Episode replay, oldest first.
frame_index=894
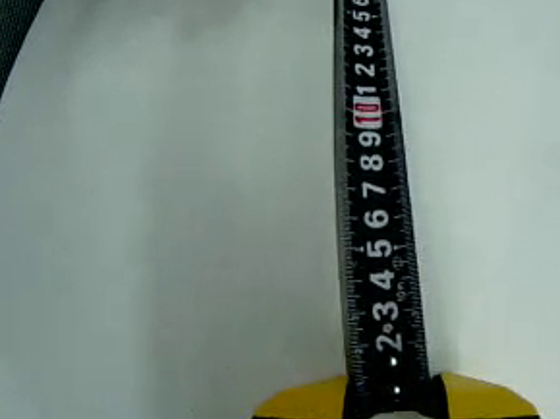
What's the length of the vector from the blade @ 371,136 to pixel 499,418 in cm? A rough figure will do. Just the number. 9
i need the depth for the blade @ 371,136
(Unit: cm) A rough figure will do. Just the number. 13
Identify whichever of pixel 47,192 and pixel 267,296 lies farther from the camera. pixel 47,192
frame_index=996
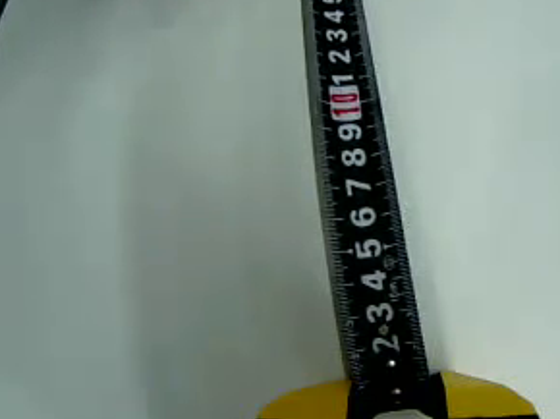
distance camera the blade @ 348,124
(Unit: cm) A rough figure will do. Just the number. 12
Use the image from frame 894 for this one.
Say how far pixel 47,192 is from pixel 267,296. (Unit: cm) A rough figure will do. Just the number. 14
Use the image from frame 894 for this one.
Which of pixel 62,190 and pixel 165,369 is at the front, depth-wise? pixel 165,369
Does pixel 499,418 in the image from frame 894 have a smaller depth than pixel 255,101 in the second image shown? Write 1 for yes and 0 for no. 1
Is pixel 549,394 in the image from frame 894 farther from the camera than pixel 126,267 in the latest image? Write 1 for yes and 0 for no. 0
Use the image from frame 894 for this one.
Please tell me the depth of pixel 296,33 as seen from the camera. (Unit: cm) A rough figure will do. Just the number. 18
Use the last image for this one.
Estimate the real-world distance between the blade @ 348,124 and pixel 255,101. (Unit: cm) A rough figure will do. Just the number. 5
